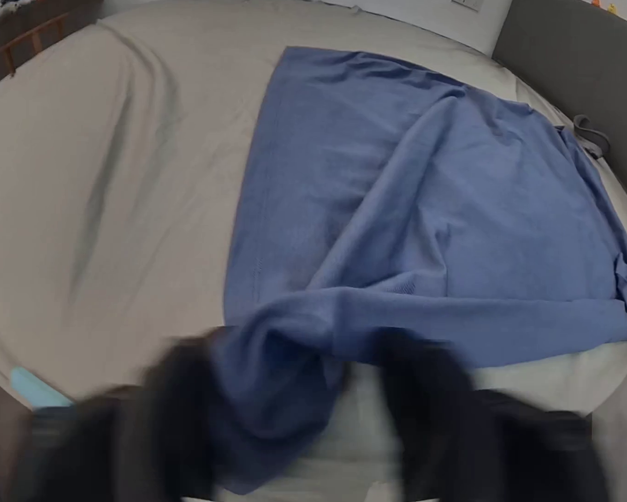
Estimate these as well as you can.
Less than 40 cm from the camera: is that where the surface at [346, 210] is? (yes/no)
Yes
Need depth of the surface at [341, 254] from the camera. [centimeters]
15.8 cm
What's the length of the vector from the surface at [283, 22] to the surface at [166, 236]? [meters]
0.653 m
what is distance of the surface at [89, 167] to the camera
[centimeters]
16.5 cm
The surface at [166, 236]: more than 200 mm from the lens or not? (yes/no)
No
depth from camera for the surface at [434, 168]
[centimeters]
22.6 cm
